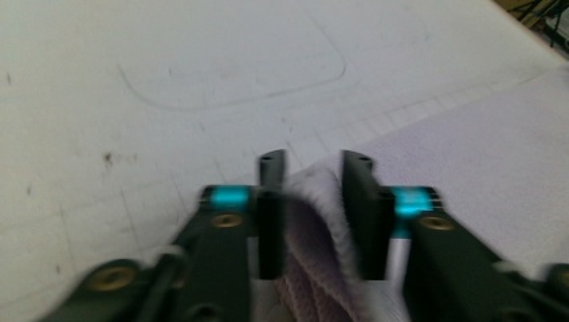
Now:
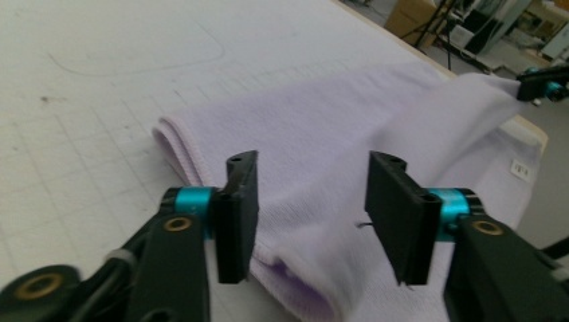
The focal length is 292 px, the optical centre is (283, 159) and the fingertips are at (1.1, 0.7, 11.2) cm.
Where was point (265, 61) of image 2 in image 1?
[397, 83]
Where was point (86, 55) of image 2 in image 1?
[168, 70]
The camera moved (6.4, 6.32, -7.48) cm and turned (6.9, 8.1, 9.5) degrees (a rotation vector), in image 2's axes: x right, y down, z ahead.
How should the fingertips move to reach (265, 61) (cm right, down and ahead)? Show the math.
Match in image 1: (397, 83)
Lens distortion: small
Corrected for the turn = (397, 83) rotated by (-6.9, -8.1, -9.5) degrees = (339, 109)
Shift in x = 339 - 265 = 74 px
Pixels from centre = 339 - 283 = 56 px
Depth = (focal length * move right - pixels from centre * move ahead) / shift = (292 * 6.4 - 56 * (-7.48)) / 74 = (1868.8 - (-418.88)) / 74 = 2287.68 / 74 = 30.9 cm
Right of the camera ~ -2.0 cm
Down from the camera ~ -10.5 cm
Offset = (right, down, depth) - fingertips = (-2.0, -10.5, 30.9) - (1.1, 0.7, 11.2) = (-3.1, -11.2, 19.7) cm
Between the fingers? no
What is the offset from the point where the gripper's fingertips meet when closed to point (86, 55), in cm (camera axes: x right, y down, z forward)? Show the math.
Match in image 1: (168, 70)
Lens distortion: small
Corrected for the turn = (168, 70) rotated by (-6.9, -8.1, -9.5) degrees = (110, 127)
Shift in y = 127 - 55 = 72 px
Pixels from centre = 127 - 159 = -32 px
Depth = (focal length * move down - pixels from centre * move ahead) / shift = (292 * 6.32 - (-32) * (-7.48)) / 72 = (1845.44 - 239.36) / 72 = 1606.08 / 72 = 22.3 cm
Right of the camera ~ -15.2 cm
Down from the camera ~ -8.1 cm
Offset = (right, down, depth) - fingertips = (-15.2, -8.1, 22.3) - (1.1, 0.7, 11.2) = (-16.3, -8.8, 11.1) cm
Between the fingers? no
